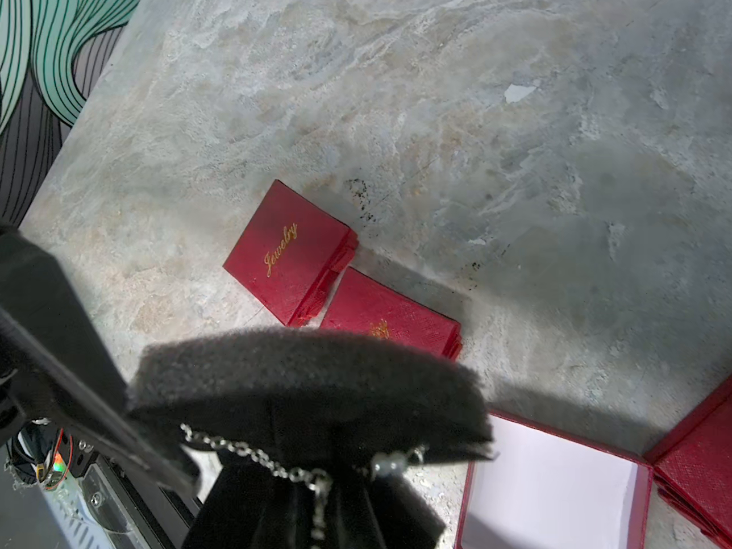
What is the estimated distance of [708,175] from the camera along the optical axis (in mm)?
261

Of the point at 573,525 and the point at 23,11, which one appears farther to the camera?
the point at 23,11

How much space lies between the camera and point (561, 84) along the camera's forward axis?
11.68 inches

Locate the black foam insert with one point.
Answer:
(306, 384)

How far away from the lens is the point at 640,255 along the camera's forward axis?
262 mm

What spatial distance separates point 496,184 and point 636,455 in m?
0.173

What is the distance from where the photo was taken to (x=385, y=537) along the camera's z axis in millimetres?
85

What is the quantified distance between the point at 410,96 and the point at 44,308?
1.005 feet

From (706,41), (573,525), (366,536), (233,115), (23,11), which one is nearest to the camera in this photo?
(366,536)

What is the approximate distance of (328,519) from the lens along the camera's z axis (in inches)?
2.93

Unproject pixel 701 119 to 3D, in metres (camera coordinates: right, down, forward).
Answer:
(0.207, -0.092, 0.268)

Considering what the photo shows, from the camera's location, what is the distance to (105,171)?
440mm

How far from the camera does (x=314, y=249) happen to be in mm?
290

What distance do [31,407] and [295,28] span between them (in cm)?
39.4

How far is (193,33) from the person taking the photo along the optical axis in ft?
1.451

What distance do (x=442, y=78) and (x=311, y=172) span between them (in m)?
0.132

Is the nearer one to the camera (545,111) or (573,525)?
(573,525)

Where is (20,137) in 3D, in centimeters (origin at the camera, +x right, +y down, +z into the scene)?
(-50.8, -18.7, 48.9)
